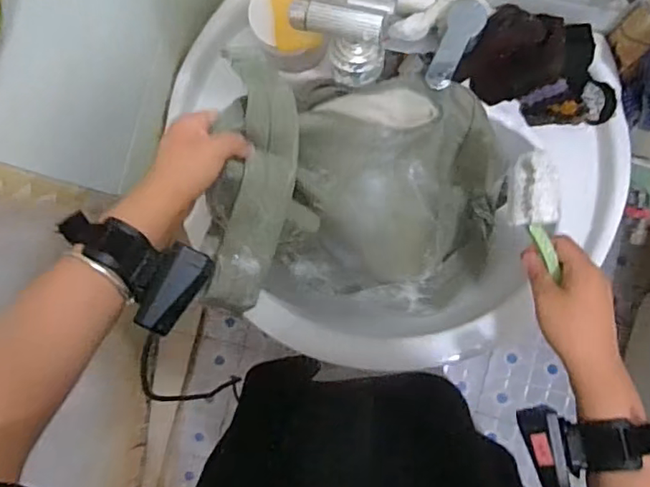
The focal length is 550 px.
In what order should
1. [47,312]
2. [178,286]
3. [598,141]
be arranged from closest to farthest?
[47,312] < [178,286] < [598,141]

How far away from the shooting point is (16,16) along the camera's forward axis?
0.402 meters

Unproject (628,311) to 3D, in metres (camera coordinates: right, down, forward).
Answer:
(0.701, 0.156, 1.279)

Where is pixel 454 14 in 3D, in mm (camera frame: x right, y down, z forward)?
(141, -248, 601)

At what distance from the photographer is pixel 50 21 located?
17.33 inches

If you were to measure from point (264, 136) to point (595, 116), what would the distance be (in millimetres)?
371

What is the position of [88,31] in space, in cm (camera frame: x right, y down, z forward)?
(-20.9, -18.8, 48.9)

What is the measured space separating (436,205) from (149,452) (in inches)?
42.97

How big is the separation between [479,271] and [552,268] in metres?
0.201

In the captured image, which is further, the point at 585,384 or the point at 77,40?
the point at 77,40

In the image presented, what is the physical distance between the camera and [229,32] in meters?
0.676

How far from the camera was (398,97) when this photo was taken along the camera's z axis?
0.534 meters

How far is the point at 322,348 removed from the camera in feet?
2.187

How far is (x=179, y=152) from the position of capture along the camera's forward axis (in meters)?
0.443

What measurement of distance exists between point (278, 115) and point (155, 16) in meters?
0.209

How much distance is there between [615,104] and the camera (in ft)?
1.989

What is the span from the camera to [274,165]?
1.656 ft

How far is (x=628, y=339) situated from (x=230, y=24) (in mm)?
1138

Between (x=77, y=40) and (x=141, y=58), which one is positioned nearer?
(x=77, y=40)

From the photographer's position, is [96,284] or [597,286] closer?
[96,284]

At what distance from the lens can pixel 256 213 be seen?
50.1 cm

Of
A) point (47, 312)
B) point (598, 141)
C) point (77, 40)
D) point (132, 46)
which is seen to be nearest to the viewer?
point (47, 312)

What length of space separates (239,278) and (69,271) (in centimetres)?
15.7
